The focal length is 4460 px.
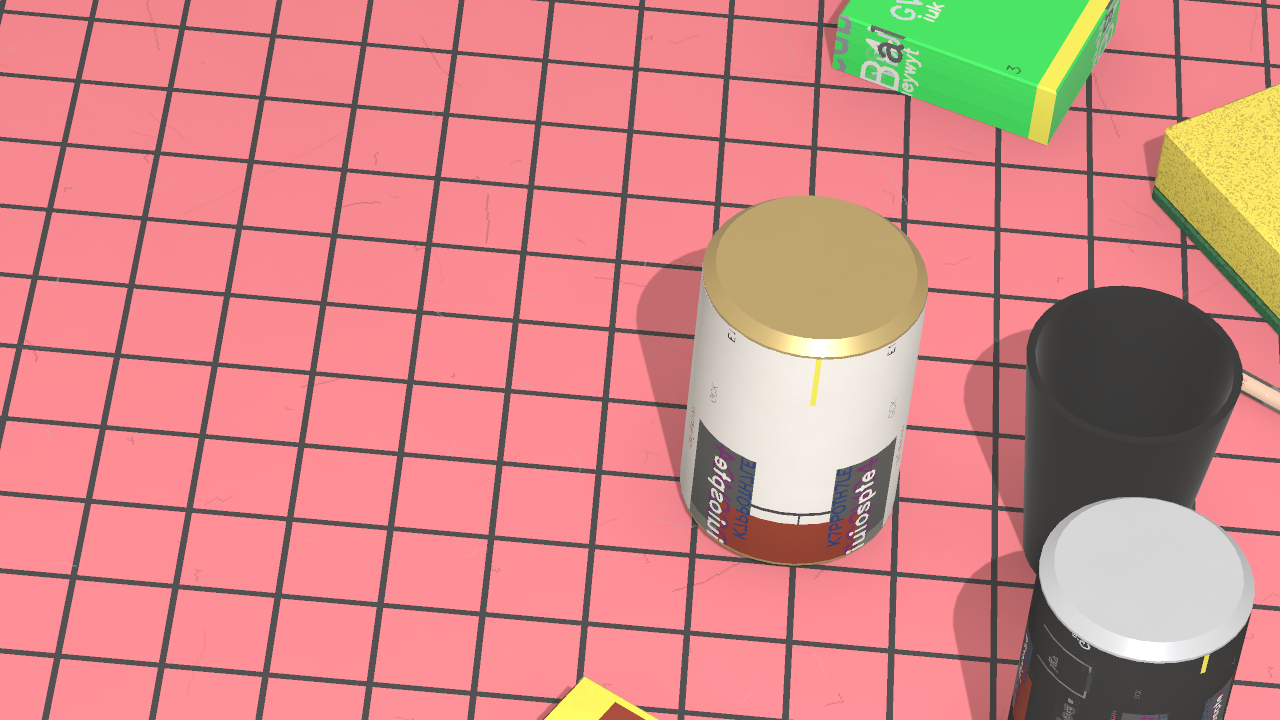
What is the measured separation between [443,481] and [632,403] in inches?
3.00

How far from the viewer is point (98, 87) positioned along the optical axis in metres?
1.646

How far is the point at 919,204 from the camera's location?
163.2cm

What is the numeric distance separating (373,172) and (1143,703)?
0.410 m

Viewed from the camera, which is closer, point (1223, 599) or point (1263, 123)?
point (1223, 599)

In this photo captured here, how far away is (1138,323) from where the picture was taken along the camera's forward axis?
1486 mm

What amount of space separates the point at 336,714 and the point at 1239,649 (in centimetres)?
29.8

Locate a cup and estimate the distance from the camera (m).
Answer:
[1124,389], 1.504 m

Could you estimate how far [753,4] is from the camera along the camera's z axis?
1.702m

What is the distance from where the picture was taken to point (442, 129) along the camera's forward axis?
5.390ft

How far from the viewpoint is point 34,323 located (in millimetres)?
1561

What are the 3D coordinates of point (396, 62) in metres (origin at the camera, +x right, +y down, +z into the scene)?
(-0.091, -0.111, 1.666)

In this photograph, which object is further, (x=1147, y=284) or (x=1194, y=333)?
(x=1147, y=284)

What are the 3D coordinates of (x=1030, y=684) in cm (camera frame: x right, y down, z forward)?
(12.1, 10.0, 137.6)

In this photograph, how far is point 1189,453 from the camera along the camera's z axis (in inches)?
56.80

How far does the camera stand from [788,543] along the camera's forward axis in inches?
58.81

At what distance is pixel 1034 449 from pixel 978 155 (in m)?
0.213

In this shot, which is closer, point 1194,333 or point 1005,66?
point 1194,333
